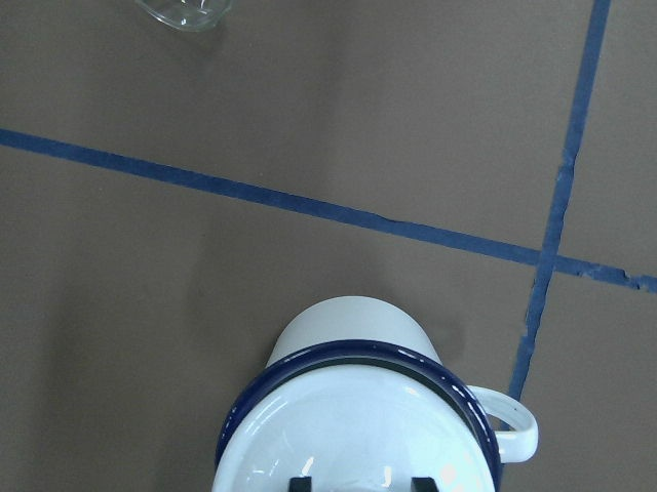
What depth would a depth sensor at the camera report for the surface at <596, 256>?
28.0 cm.

What depth would a depth sensor at the camera report for the surface at <628, 374>?
28.2 cm.

What depth would a depth sensor at the camera report for the surface at <73, 407>?
28.7 cm.

What depth would a depth sensor at the camera report for the surface at <205, 413>?
28.6 cm.

What depth would a depth sensor at the camera report for the surface at <114, 453>?
28.7 cm.

What depth would a depth sensor at the camera report for the surface at <336, 167>?
28.1 cm.

Where along the depth axis is the surface at <247, 174>, counting from the camera?
28.2 cm.

